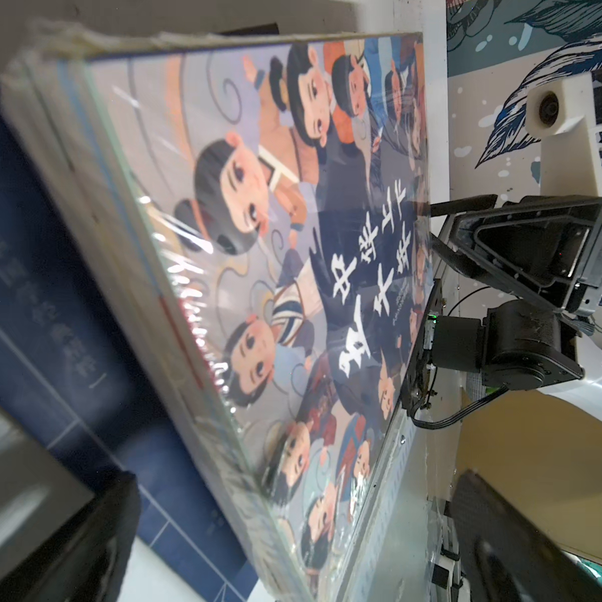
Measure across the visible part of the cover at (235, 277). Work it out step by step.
True span ≈ 13.9 cm
Opposite edges: (224, 47), (249, 554)
Apparent span = sqrt((249 - 224)^2 + (554 - 47)^2) = 508 px
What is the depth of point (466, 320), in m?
0.41
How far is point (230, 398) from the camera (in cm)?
7.7
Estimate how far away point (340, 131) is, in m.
0.12
